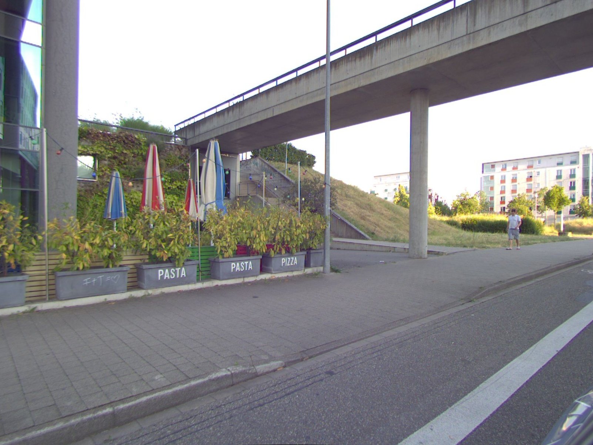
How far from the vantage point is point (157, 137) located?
19.9 m

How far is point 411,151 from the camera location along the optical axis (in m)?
12.5

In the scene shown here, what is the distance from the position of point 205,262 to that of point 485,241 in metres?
15.9

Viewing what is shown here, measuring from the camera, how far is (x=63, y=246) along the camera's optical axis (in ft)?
17.7

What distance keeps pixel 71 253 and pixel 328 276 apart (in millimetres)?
5100

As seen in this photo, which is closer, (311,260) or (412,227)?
(311,260)

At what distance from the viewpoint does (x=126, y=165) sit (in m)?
19.1

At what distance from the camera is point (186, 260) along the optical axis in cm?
672

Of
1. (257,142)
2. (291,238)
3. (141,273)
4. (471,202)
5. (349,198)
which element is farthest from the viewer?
(471,202)

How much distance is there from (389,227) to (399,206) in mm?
8439

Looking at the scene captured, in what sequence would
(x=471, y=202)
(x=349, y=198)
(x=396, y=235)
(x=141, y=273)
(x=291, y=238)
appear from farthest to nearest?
(x=471, y=202) → (x=349, y=198) → (x=396, y=235) → (x=291, y=238) → (x=141, y=273)

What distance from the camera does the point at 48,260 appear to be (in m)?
5.75

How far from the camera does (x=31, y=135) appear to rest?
17.6 feet

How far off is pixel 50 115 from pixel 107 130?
40.6ft

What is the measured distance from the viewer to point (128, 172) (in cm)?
1913

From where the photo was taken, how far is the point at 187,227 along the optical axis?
673cm

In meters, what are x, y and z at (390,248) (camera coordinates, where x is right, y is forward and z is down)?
(3.88, 15.25, 1.04)

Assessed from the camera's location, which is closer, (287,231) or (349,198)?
(287,231)

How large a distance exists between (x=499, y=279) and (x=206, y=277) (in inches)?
247

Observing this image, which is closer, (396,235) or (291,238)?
(291,238)

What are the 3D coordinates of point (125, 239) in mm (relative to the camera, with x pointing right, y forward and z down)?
(-2744, 5867, 254)

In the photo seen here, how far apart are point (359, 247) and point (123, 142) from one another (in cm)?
1302

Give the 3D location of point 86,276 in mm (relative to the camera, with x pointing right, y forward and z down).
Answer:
(-3246, 5670, 804)
